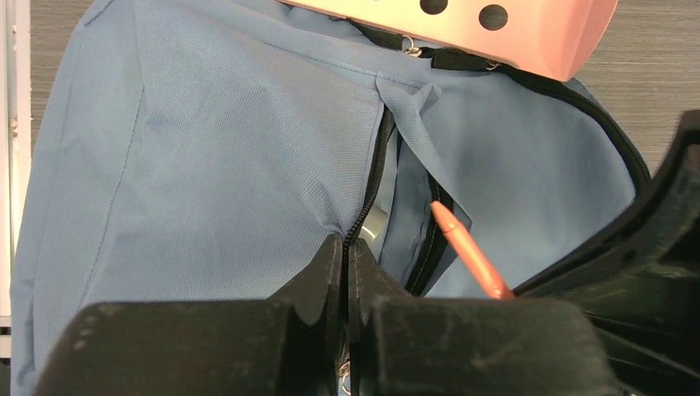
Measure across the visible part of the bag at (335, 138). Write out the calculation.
True span ≈ 39.4 cm
Edges: (26, 205), (581, 85)
Span in pixels = √((581 - 26)² + (205 - 85)²) = 568 px
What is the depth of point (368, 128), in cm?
21.8
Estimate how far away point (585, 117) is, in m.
0.251
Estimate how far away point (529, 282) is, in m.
0.174
